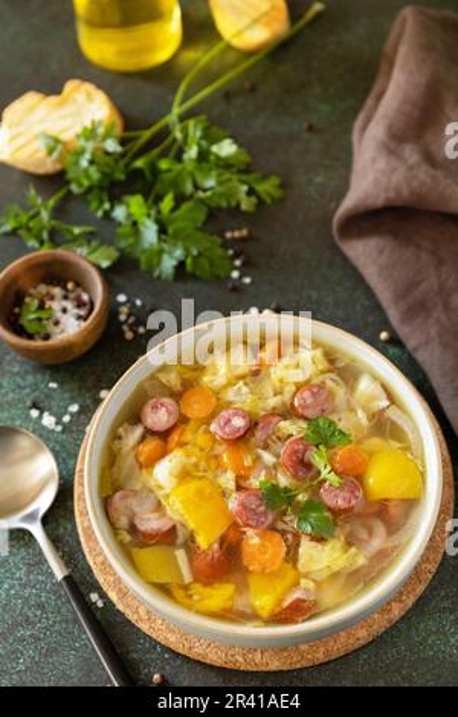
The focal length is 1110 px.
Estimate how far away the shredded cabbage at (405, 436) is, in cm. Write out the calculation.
Endpoints: (384, 415), (422, 454)
True size ≈ 2.7 cm
Size in the image = √((422 - 384)² + (454 - 415)²) = 54 px
Depth = focal length × true size / size in the image = 1110 × 2.7 / 54 = 55.5 cm
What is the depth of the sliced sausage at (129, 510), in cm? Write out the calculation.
Endpoints: (106, 508), (159, 508)
True size ≈ 2.6 cm
Size in the image = 159 - 106 = 53 px
Depth = focal length × true size / size in the image = 1110 × 2.6 / 53 = 54.5 cm
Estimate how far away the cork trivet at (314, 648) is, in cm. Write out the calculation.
Endpoints: (74, 518), (452, 509)
True size ≈ 18.0 cm
Size in the image = √((452 - 74)² + (518 - 509)²) = 378 px
Depth = focal length × true size / size in the image = 1110 × 18.0 / 378 = 52.9 cm
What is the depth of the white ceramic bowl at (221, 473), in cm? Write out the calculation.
Endpoints: (83, 482), (442, 482)
True size ≈ 17.2 cm
Size in the image = 442 - 83 = 359 px
Depth = focal length × true size / size in the image = 1110 × 17.2 / 359 = 53.2 cm
